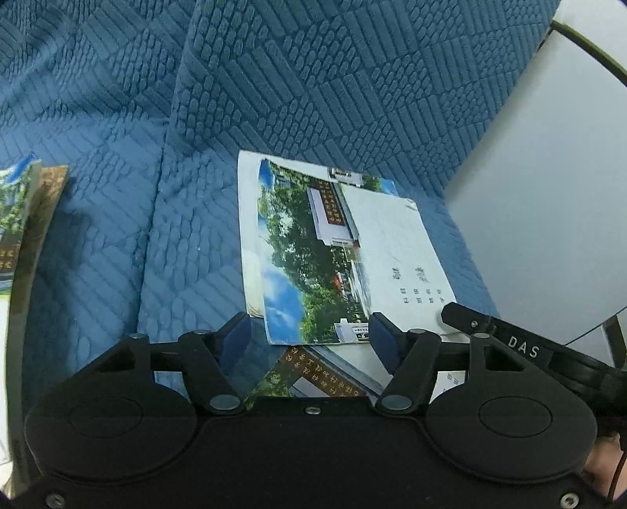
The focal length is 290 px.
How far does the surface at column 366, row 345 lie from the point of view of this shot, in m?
about 0.214 m
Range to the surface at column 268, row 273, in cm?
about 22.0 cm
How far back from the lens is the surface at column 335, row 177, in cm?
about 32.4 cm
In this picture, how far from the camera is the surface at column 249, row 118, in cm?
about 26.2 cm
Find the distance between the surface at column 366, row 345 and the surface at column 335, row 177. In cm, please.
about 19.0 cm
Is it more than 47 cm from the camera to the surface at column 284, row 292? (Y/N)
N
